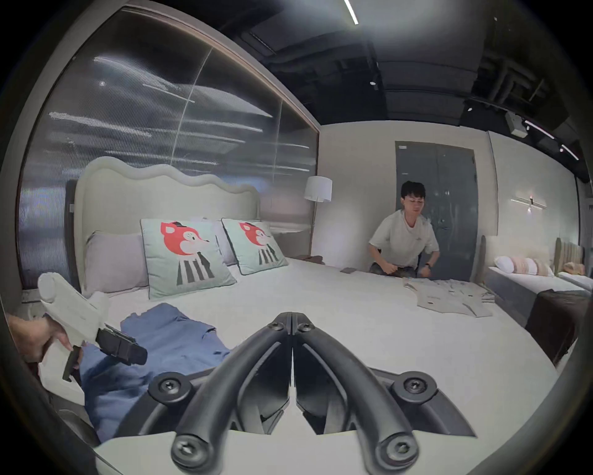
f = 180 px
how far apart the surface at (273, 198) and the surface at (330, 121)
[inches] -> 82.6
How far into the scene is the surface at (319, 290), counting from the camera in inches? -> 32.1
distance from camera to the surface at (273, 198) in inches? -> 79.8
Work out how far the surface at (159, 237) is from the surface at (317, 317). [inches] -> 28.9
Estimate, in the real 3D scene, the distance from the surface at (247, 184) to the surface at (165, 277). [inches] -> 50.2
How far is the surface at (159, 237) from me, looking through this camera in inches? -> 24.5
